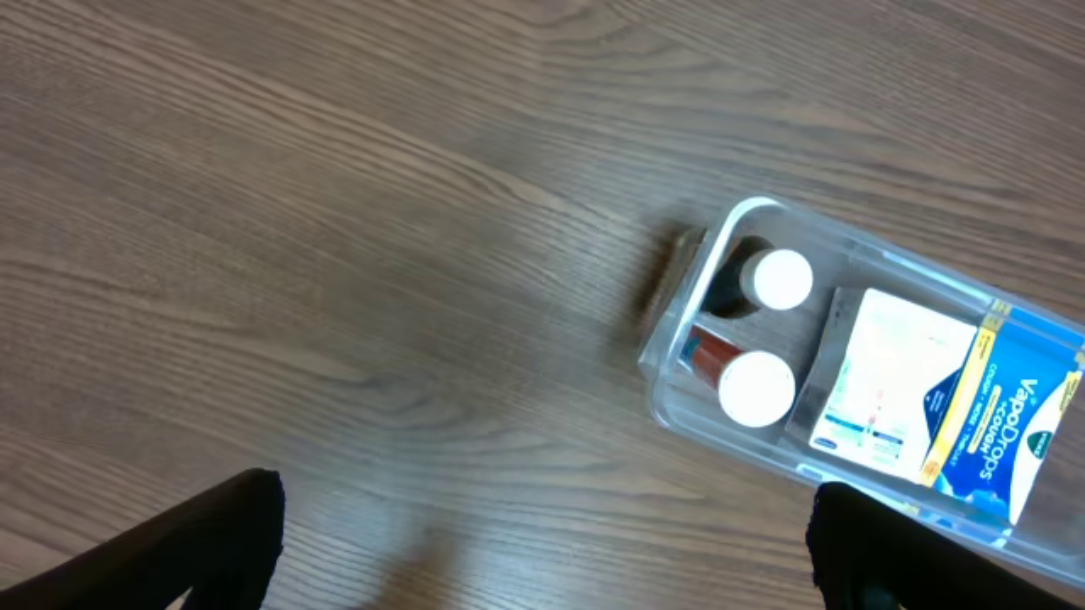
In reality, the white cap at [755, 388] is 3 cm wide.
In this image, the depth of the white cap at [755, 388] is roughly 25 cm.
